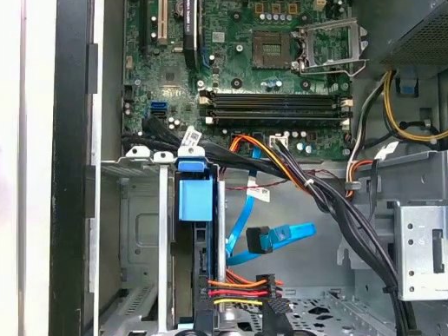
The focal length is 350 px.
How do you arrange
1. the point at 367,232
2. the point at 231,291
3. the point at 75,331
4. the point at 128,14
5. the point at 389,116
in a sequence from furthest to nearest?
the point at 128,14 → the point at 389,116 → the point at 367,232 → the point at 231,291 → the point at 75,331

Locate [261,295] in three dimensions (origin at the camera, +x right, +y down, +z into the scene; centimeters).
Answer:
(2.4, 8.5, 22.5)

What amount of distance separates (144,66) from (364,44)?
0.749ft

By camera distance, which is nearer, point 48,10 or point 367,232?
point 367,232

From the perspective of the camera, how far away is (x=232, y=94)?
363 mm

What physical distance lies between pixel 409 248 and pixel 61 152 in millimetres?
225

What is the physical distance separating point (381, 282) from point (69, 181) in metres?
0.28

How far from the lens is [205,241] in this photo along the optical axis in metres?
0.22

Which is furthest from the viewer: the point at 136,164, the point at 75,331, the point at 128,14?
the point at 128,14

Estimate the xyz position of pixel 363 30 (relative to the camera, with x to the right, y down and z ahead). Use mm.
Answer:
(142, -141, 357)

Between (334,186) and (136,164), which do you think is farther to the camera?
(334,186)

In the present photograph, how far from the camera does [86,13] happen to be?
21.0cm

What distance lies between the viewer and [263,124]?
36.0cm

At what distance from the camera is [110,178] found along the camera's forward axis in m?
0.32

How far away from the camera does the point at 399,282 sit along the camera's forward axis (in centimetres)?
22.3

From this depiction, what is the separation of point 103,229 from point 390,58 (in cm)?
31.6

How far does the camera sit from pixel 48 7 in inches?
15.34

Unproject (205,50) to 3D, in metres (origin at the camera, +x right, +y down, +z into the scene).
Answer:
(-0.020, -0.122, 0.365)

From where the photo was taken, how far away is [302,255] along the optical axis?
37.8 centimetres

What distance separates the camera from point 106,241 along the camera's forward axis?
30.5 centimetres

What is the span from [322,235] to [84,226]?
26.7cm

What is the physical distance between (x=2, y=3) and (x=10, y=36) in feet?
0.13

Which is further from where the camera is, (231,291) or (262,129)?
(262,129)
